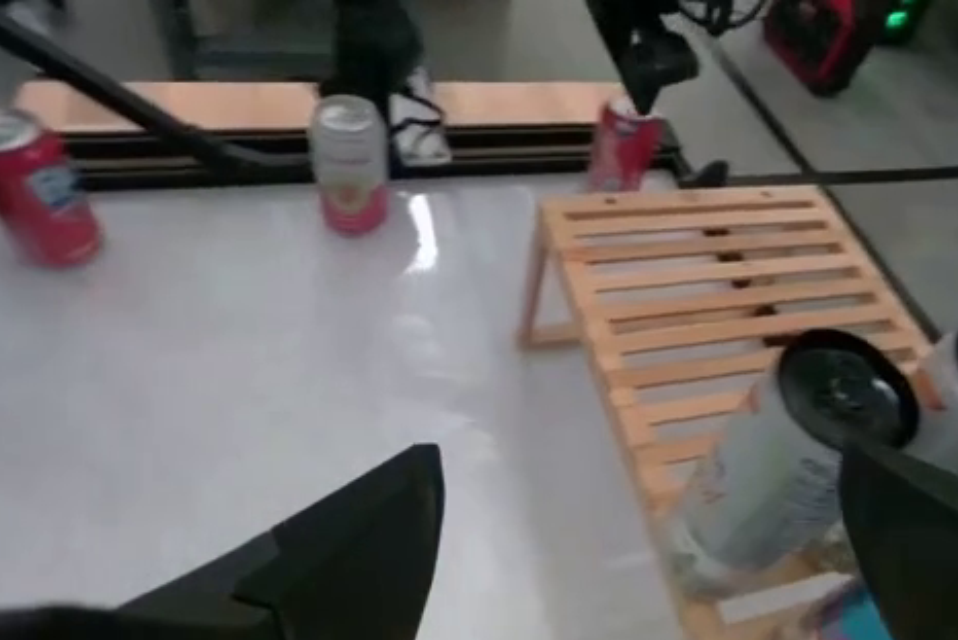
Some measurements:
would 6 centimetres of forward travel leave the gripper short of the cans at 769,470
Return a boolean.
true

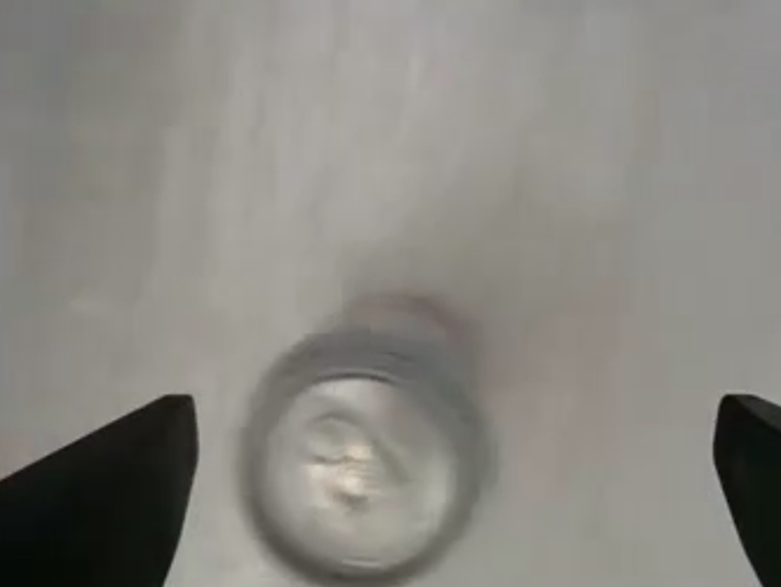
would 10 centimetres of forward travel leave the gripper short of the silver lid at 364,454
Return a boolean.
false

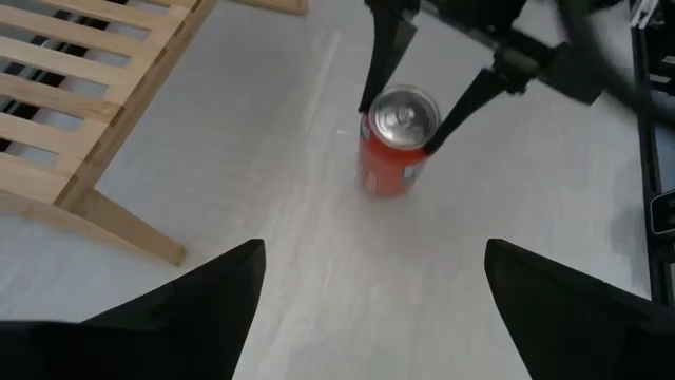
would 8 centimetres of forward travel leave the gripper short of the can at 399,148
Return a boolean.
true

